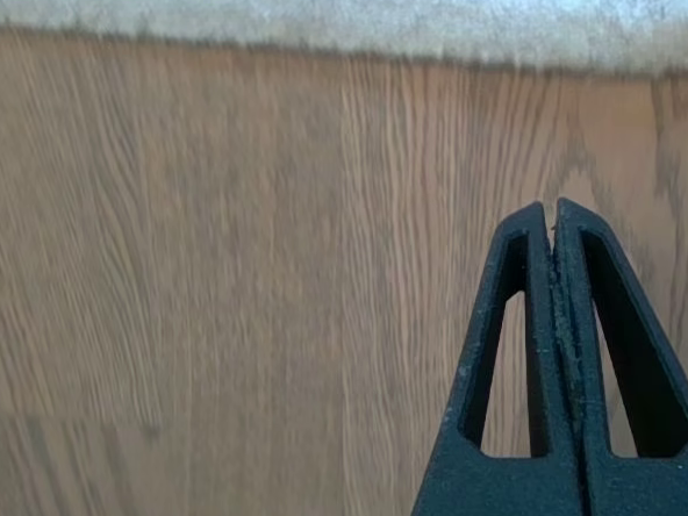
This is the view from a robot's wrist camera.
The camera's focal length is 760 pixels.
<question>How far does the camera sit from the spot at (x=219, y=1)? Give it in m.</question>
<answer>0.436</answer>
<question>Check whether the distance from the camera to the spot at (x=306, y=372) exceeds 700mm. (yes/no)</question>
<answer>no</answer>
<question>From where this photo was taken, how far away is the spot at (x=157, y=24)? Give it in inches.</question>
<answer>17.7</answer>
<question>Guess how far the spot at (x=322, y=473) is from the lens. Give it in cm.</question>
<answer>57.7</answer>
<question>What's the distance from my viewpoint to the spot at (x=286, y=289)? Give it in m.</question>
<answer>0.516</answer>
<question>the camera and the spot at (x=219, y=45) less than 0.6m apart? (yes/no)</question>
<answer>yes</answer>
